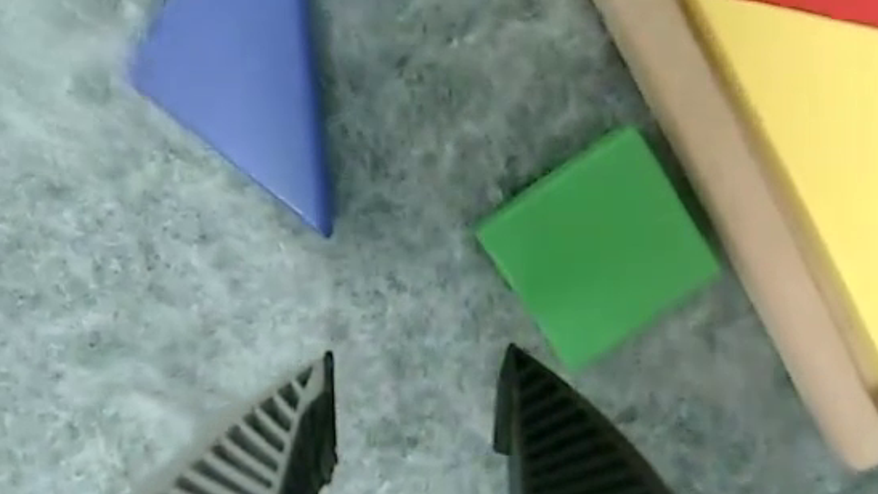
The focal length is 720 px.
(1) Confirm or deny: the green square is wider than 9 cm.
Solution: no
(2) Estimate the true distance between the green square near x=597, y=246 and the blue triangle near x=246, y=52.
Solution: The distance from the green square to the blue triangle is 7.5 cm.
